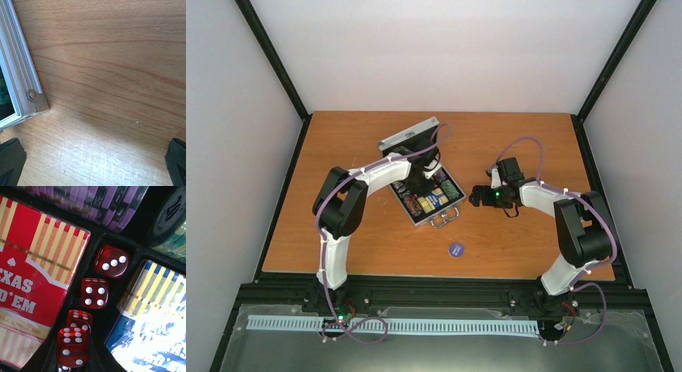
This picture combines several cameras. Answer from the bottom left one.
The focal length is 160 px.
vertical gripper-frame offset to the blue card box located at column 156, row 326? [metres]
up 0.014 m

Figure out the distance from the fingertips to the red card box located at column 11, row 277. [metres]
around 0.052 m

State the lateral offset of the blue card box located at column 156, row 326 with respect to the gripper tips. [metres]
right 0.046 m

